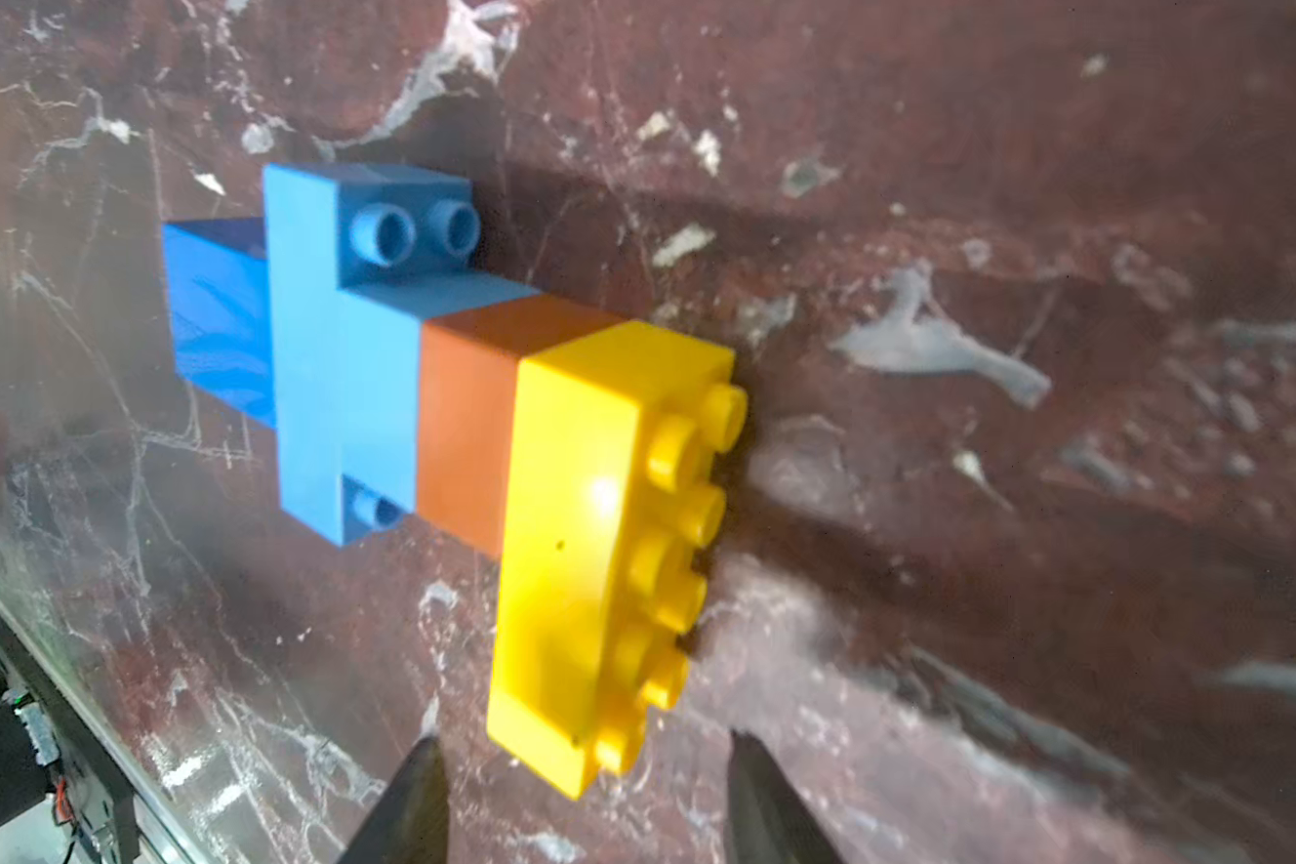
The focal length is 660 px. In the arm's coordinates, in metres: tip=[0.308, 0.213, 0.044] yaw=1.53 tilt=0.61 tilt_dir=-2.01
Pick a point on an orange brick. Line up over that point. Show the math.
Orange brick: pixel (477, 345)
Going straight down, the gripper lands at: (613, 737)
Error right in the image ≈ -0.020 m
Error up in the image ≈ 0.055 m
Image right, in the arm's axes = (cos(yaw), sin(yaw)) = (cos(1.53), sin(1.53)) = (0.041, 0.999)
Image up, in the arm's axes = (-sin(yaw), cos(yaw)) = (-0.999, 0.041)
Move = error right * image right + error up * image up = -0.020 * (0.041, 0.999) + 0.055 * (-0.999, 0.041) = (-0.056, -0.018) m
Goal = tip + move = (0.308, 0.213) + (-0.056, -0.018) = (0.252, 0.195) m
Length of the move = sqrt((-0.056)^2 + (-0.018)^2) = 0.059 m
Lined up already (within 0.02 m)? 0.059 >= 0.02, so no
